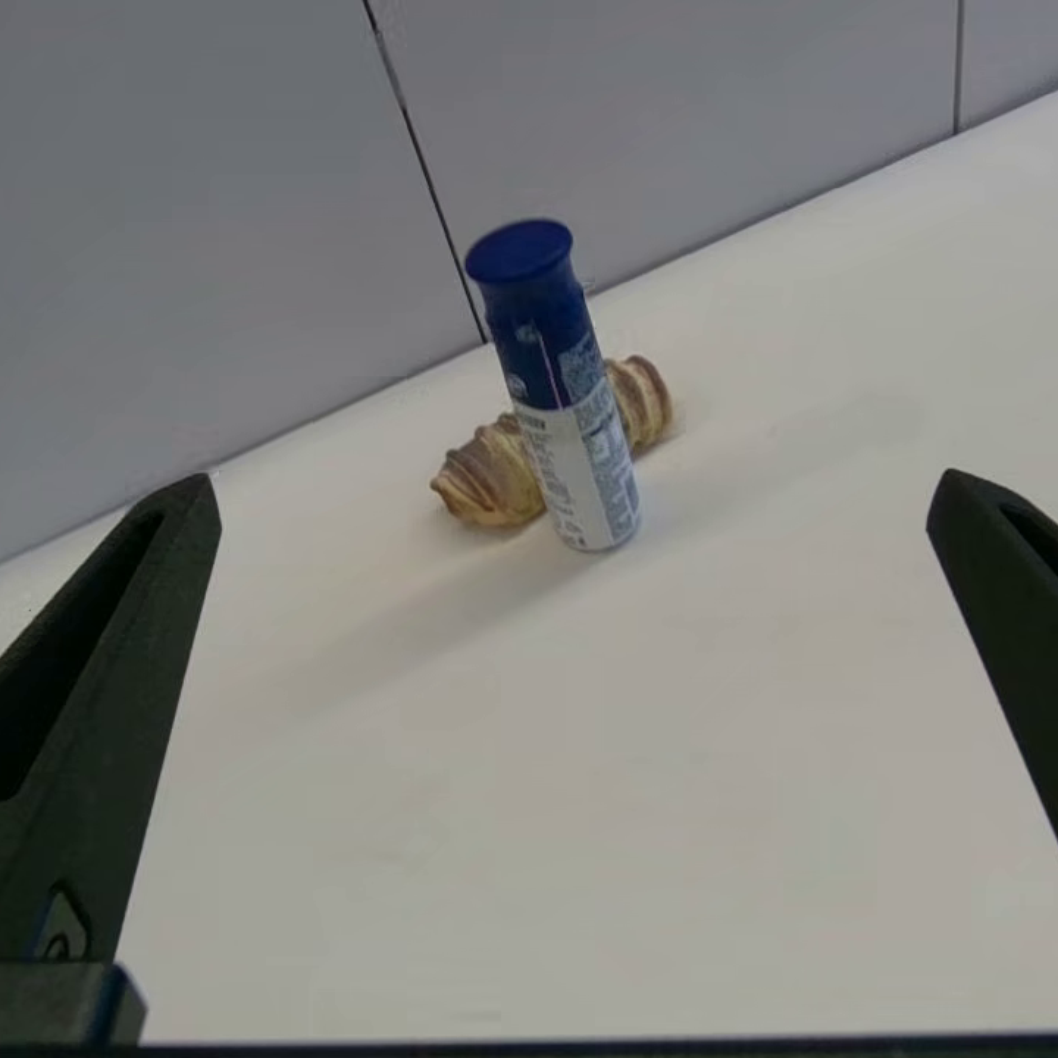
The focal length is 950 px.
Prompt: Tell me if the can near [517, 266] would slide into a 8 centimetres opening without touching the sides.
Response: Yes

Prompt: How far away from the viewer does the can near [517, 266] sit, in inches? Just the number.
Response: 15.9

